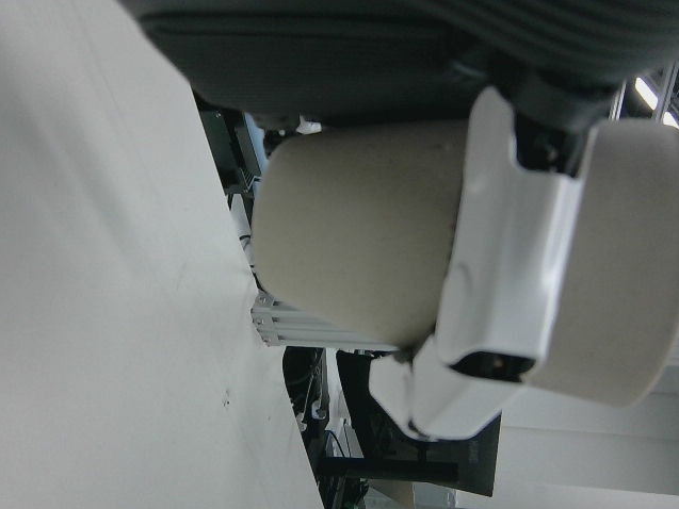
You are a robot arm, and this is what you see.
In the depth comparison of the surface at column 132, row 136 and the surface at column 549, row 231, the closer one is the surface at column 549, row 231.
As far as I can tell, the surface at column 519, row 384 is 8.3 cm from the camera.
The photo places the surface at column 101, row 359 at a depth of 35.7 cm.
The real-world distance between the surface at column 167, row 166 and the surface at column 132, row 136 is approximately 5.1 cm.
